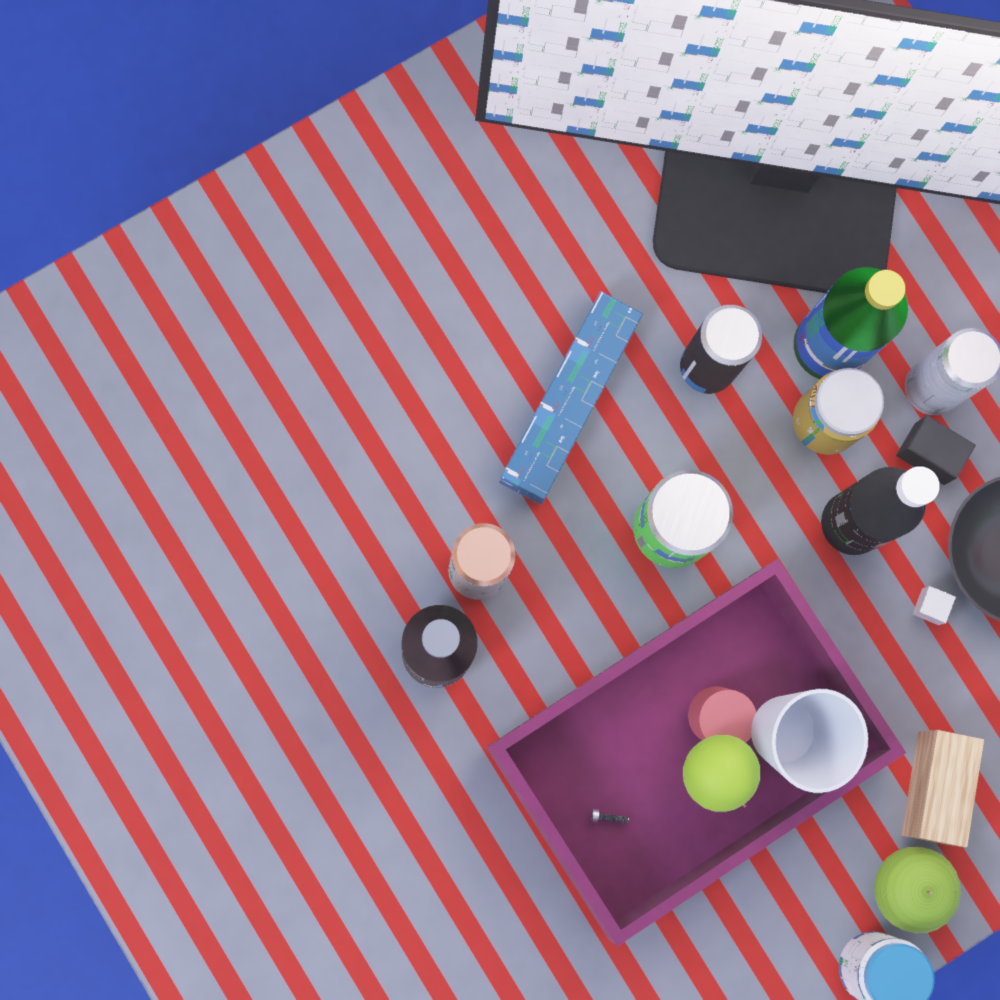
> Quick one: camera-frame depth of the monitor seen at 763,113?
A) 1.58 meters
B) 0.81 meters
A)
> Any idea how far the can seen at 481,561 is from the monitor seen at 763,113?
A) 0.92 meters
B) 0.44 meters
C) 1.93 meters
B)
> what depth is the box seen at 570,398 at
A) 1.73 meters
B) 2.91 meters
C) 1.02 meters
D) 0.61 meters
A)
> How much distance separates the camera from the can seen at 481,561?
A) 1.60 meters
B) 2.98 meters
A)
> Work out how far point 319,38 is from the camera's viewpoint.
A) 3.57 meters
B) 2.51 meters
B)
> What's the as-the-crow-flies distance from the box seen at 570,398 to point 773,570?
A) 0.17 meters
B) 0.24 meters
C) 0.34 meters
B)
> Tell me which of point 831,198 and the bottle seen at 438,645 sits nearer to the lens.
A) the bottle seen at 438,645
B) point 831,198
A)
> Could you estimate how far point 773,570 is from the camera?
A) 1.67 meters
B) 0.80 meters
A)
